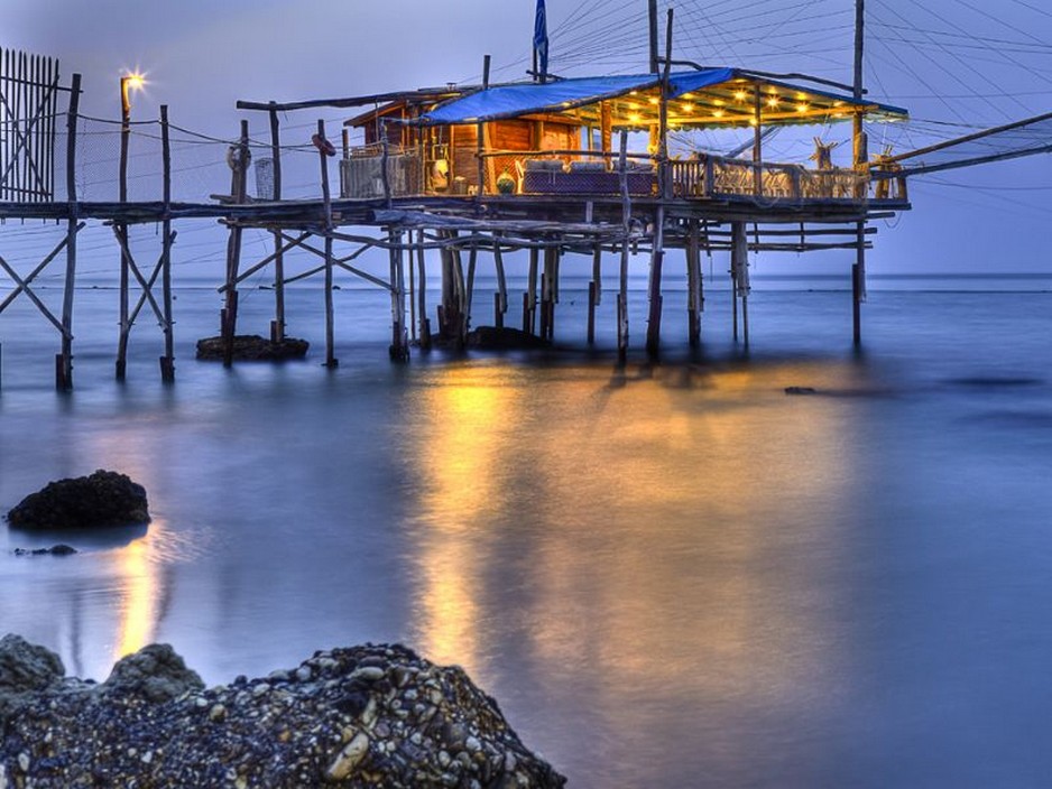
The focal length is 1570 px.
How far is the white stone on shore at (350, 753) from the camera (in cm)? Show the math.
Edges: (367, 736), (330, 780)
Physical size ≈ 21.1 cm
Size in pixels = √((367 − 330)² + (780 − 736)²) = 57 px
Depth = focal length × physical size / size in pixels = 1570 × 21.1 / 57 = 581.2 cm
